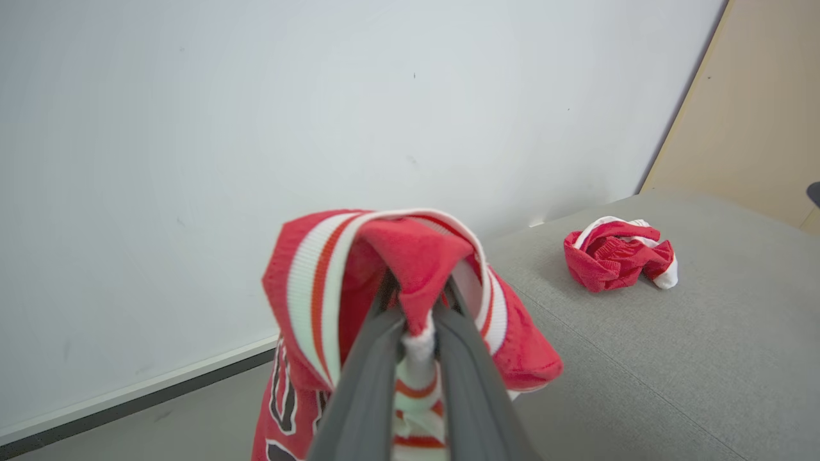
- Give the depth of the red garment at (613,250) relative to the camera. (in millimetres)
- 490 mm
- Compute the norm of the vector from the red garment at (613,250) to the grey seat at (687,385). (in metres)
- 0.205 m
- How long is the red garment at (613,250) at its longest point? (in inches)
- 6.9 in
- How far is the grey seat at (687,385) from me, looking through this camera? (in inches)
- 14.7 in
